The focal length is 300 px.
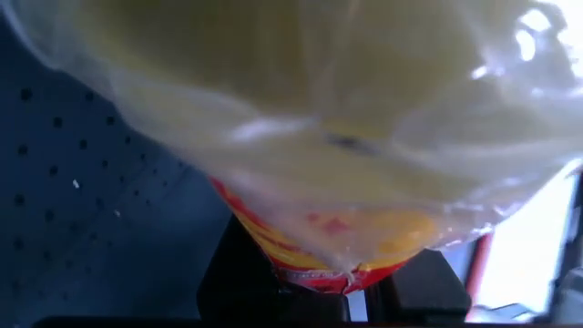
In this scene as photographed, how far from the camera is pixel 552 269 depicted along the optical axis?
16.73 inches

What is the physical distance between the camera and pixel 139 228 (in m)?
0.295

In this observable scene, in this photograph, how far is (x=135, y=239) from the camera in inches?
11.52

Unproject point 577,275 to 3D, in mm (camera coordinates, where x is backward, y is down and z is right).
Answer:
(-413, 150, 402)

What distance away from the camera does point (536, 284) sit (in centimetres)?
41.7

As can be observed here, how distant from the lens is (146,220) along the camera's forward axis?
299mm

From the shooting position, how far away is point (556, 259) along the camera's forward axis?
1.406 feet

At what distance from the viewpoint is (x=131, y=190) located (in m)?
0.276

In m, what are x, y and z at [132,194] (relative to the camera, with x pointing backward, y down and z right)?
(-0.278, 0.024, -0.148)

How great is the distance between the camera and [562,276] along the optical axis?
16.47 inches

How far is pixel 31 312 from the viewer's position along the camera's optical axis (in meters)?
0.235
